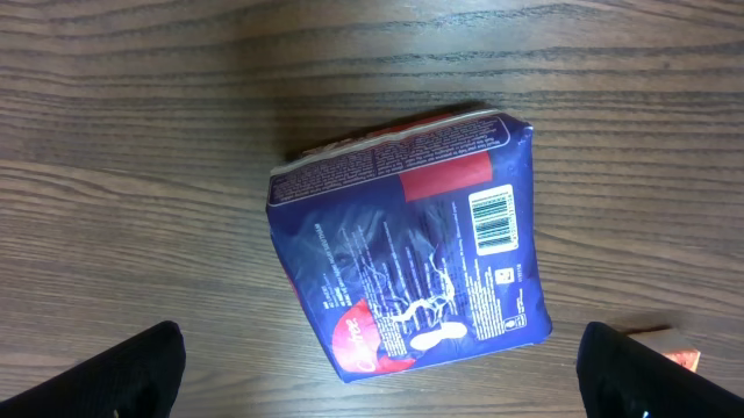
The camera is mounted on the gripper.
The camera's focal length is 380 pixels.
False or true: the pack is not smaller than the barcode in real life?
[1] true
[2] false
1
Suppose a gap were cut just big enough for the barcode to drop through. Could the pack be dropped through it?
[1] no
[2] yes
1
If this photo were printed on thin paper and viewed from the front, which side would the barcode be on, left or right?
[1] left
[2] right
2
